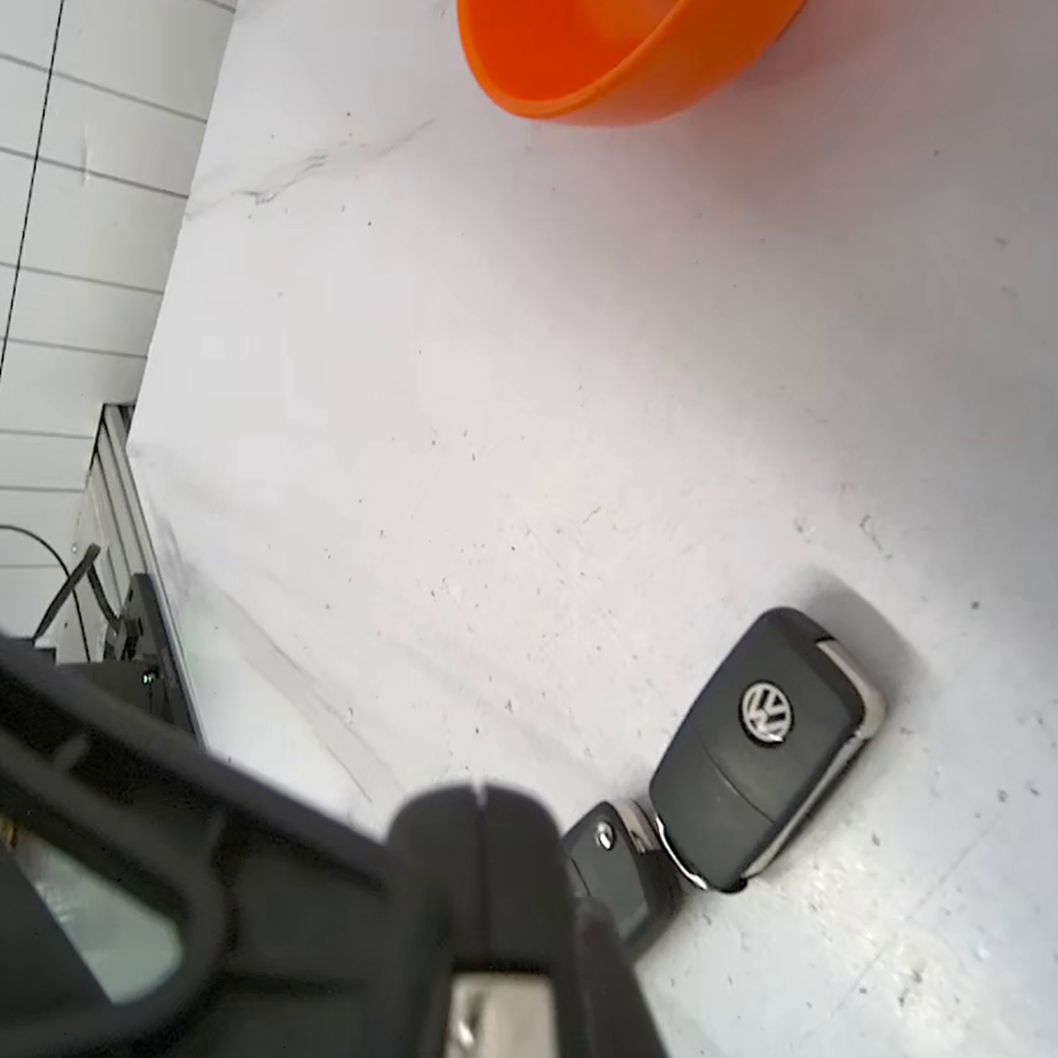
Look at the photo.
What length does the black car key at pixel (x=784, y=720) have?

2.6 inches end to end.

